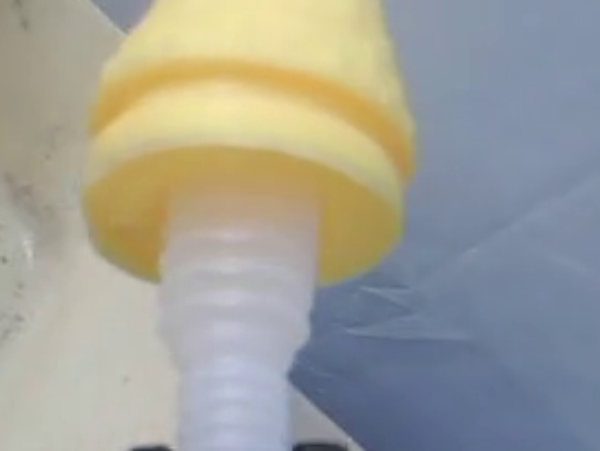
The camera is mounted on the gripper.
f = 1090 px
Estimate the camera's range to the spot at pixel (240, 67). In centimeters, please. 10.6 centimeters.
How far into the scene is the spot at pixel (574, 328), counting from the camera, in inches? 22.9 inches.
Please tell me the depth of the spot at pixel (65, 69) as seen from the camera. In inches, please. 15.0 inches.
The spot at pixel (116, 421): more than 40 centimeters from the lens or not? No.
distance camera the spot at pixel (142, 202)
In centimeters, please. 11.4 centimeters.
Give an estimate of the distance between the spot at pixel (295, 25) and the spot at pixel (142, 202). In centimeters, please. 2.4 centimeters.
